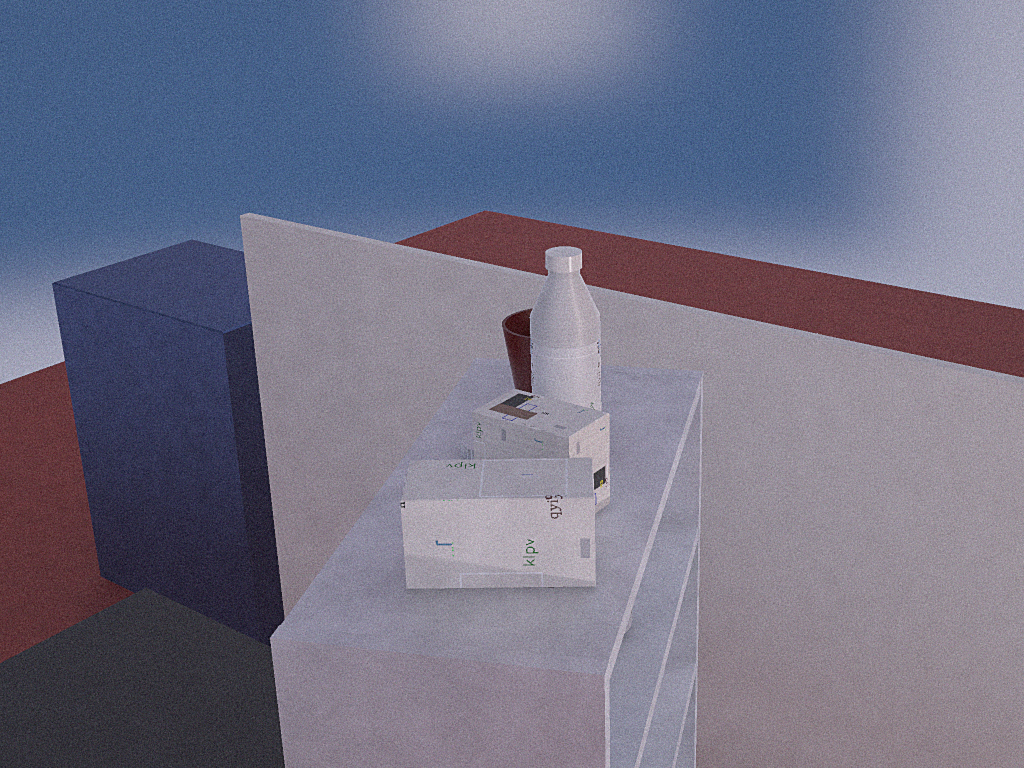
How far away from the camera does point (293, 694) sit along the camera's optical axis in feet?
3.204

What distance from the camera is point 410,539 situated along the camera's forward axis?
100.1 cm

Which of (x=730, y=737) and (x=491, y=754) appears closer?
(x=491, y=754)

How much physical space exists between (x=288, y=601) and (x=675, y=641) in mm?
1289

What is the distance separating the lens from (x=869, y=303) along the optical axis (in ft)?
19.200

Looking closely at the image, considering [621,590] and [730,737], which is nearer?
[621,590]

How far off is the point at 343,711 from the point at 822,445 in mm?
959

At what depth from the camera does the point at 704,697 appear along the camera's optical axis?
2038 millimetres

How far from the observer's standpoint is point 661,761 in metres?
1.341

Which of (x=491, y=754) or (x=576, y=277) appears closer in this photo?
(x=491, y=754)

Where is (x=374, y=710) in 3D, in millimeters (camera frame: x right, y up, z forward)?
(-94, -223, 965)

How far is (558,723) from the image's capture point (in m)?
0.931

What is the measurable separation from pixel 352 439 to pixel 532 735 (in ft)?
4.759

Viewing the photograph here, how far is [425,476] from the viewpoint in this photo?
1.023m

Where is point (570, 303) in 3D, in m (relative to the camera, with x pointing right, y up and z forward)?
(0.048, 0.065, 1.145)

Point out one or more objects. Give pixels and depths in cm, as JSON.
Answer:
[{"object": "bottle", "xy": [566, 334], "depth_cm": 114.7}]

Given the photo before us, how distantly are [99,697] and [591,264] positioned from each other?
4.625 metres

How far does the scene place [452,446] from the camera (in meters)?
1.241
